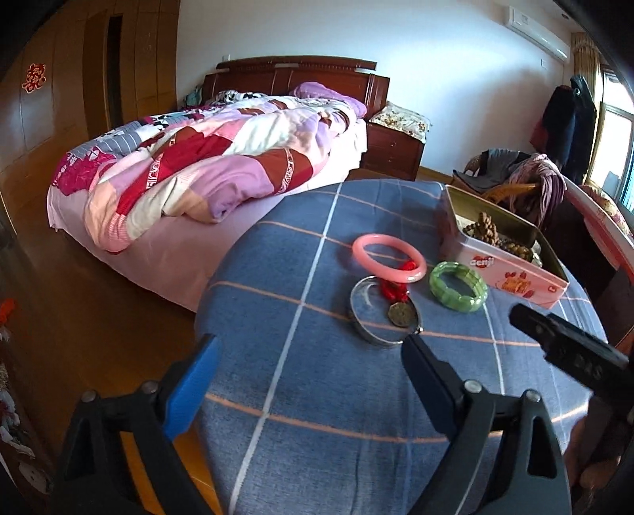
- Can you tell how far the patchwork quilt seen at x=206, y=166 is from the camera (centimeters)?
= 48
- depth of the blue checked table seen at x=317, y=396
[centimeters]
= 13
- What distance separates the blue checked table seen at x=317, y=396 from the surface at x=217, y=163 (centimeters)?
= 53
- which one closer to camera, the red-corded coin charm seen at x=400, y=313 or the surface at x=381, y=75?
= red-corded coin charm seen at x=400, y=313
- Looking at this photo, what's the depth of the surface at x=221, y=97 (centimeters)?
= 171
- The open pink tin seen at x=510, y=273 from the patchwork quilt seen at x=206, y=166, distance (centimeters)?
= 59
